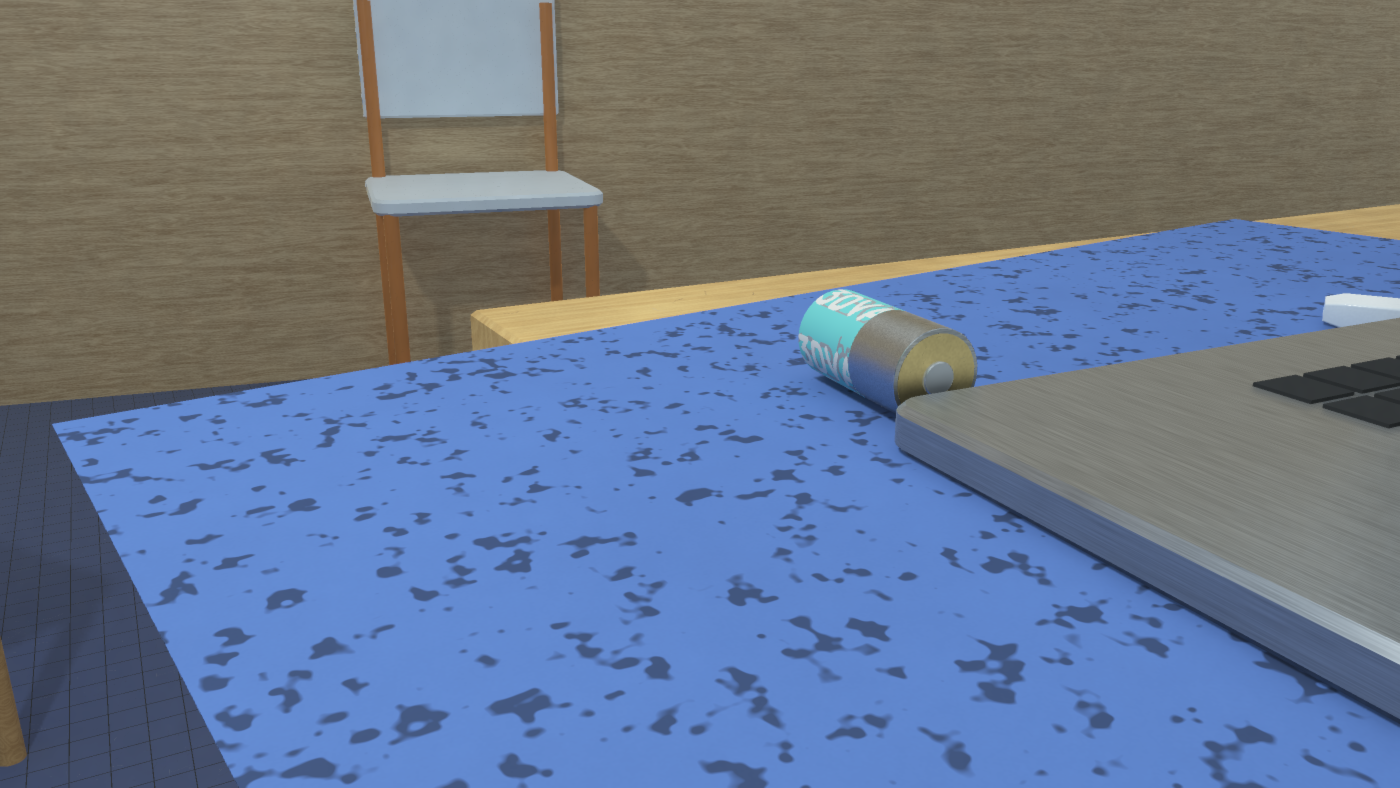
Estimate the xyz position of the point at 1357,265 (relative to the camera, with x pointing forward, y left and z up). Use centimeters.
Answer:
(48.5, -29.5, 5.8)

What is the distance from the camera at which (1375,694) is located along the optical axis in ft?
0.517

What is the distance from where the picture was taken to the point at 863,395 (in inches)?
11.51

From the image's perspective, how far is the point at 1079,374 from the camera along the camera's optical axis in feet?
0.925

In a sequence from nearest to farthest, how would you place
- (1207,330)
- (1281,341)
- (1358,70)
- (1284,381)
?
(1284,381)
(1281,341)
(1207,330)
(1358,70)

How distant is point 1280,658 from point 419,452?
185 mm

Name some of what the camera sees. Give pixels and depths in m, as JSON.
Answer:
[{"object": "battery", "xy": [883, 349], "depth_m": 0.276}]

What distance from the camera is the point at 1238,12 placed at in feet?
9.849

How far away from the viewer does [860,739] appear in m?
0.153

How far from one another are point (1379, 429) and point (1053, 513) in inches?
3.49

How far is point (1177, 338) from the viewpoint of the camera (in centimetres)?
36.3

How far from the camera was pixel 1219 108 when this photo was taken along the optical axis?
307.6 cm

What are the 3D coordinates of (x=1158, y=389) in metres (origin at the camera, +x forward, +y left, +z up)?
(0.270, -0.115, 0.001)

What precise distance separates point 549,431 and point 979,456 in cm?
10.7

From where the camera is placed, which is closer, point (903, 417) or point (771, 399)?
point (903, 417)

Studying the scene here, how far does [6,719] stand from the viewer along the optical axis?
113.8cm

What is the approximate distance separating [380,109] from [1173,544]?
2.336 meters

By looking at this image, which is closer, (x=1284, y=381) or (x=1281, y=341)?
(x=1284, y=381)
